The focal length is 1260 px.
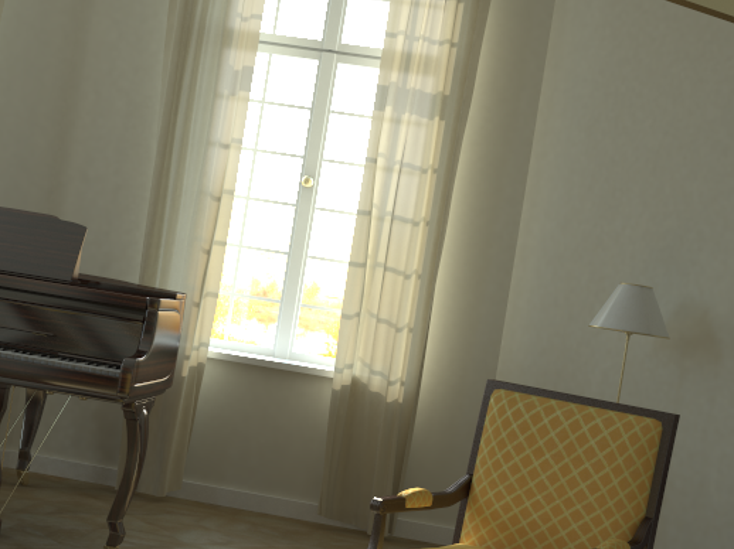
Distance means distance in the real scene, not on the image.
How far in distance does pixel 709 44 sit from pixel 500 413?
2.89m

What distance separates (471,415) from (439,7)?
2.25 meters

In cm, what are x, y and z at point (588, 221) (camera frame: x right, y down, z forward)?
(117, -28, 665)

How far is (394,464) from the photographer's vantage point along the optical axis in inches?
268

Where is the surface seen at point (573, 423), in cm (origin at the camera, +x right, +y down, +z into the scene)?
(65, 47, 400)

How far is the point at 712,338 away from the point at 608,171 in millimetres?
1103

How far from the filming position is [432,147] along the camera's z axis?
692 cm

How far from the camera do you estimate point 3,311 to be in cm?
525

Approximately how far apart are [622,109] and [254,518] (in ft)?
9.68

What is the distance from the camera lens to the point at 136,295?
17.7ft

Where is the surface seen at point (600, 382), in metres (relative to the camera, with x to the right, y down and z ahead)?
(1.19, 0.55, 6.45)

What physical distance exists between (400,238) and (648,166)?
4.52 ft

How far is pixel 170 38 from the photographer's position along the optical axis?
23.1 ft

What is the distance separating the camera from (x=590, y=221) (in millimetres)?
6642

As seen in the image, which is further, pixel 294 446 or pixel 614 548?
pixel 294 446

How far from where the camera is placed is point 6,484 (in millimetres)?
6689

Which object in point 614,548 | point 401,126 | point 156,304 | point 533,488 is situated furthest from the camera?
point 401,126

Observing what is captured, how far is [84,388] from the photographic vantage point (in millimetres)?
4990

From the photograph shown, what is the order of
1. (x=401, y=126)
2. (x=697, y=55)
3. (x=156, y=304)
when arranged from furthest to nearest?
(x=401, y=126)
(x=697, y=55)
(x=156, y=304)

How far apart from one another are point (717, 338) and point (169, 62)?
330 cm

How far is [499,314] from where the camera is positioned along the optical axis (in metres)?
7.01

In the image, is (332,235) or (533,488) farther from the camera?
(332,235)

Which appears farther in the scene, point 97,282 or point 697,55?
point 697,55
